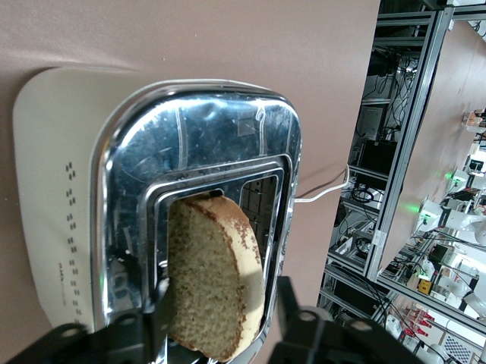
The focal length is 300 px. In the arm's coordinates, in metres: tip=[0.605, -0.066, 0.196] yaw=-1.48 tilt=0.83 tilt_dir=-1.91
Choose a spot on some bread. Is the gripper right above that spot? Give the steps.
Bread: at (215, 263)
Going straight down, the gripper lands at: (225, 290)
Gap right in the picture: about -0.006 m
Gap up in the picture: about 0.023 m
Picture right, in the arm's axes = (cos(yaw), sin(yaw)) = (cos(-1.48), sin(-1.48)) = (0.091, -0.996)
Picture up, in the arm's axes = (-sin(yaw), cos(yaw)) = (0.996, 0.091)
Move = gap right * picture right + gap up * picture up = -0.006 * (0.091, -0.996) + 0.023 * (0.996, 0.091) = (0.022, 0.008) m
Goal = tip + move = (0.605, -0.066) + (0.022, 0.008) = (0.627, -0.058) m
Distance to move = sqrt(0.022^2 + 0.008^2) = 0.023 m
Lined up (within 0.02 m)? 0.023 >= 0.02, so no
